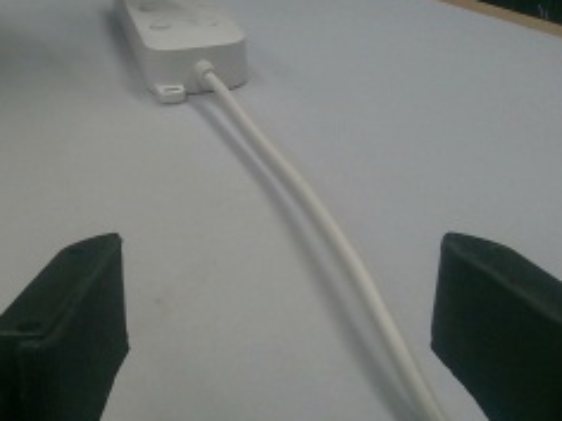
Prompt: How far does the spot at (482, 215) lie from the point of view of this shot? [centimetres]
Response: I'd say 26.0 centimetres.

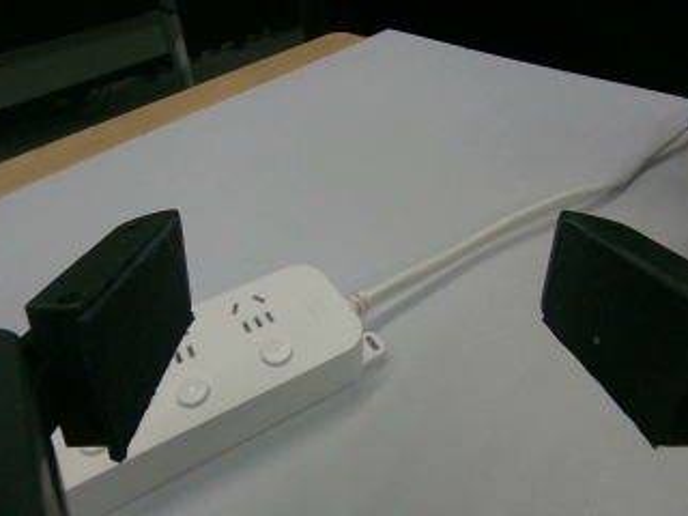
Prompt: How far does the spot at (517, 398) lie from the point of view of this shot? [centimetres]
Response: I'd say 24.2 centimetres.

